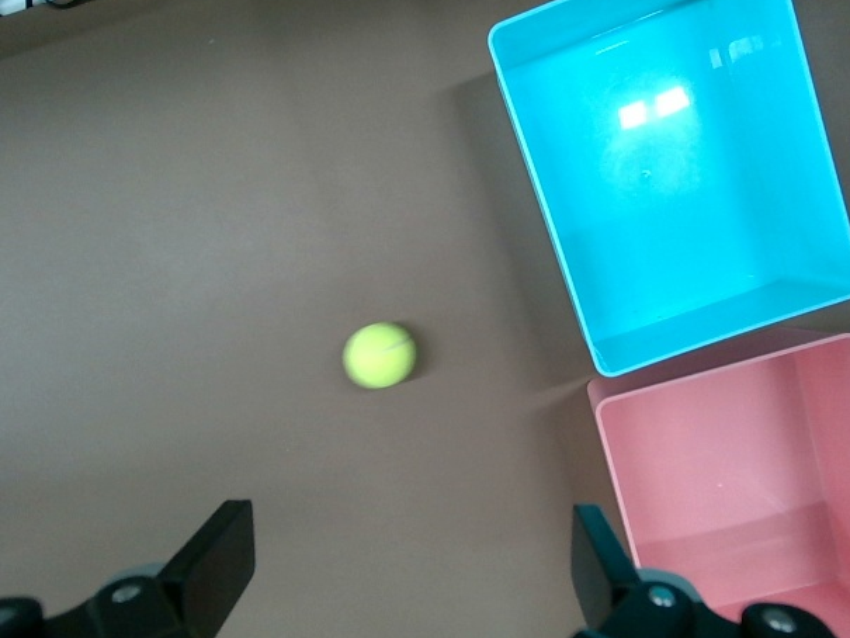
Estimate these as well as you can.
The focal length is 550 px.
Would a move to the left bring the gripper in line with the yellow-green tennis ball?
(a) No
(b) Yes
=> b
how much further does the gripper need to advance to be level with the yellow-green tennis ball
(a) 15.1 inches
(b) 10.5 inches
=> a
